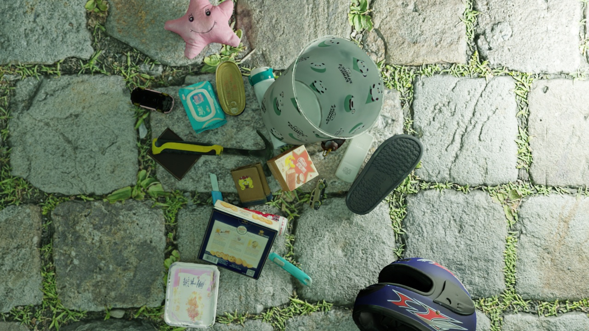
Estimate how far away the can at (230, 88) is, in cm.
114.9
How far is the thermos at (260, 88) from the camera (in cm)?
115.0
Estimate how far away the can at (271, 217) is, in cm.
116.4
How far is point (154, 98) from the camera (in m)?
1.127
